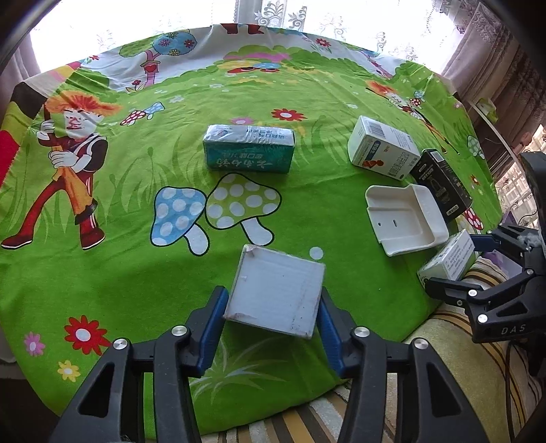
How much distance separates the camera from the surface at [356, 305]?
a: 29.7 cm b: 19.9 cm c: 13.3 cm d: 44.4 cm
c: 13.3 cm
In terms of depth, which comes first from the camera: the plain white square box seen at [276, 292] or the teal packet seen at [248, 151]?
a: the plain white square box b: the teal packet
a: the plain white square box
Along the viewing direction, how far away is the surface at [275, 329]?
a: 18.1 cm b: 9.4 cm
b: 9.4 cm
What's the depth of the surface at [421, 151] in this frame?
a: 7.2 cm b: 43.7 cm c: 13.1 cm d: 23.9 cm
d: 23.9 cm
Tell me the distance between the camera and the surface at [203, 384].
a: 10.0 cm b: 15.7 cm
a: 10.0 cm
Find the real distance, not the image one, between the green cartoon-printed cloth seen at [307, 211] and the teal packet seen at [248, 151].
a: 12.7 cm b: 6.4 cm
b: 6.4 cm
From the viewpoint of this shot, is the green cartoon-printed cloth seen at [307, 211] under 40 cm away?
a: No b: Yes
b: Yes
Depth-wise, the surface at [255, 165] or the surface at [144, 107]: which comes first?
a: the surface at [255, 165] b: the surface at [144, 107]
a: the surface at [255, 165]
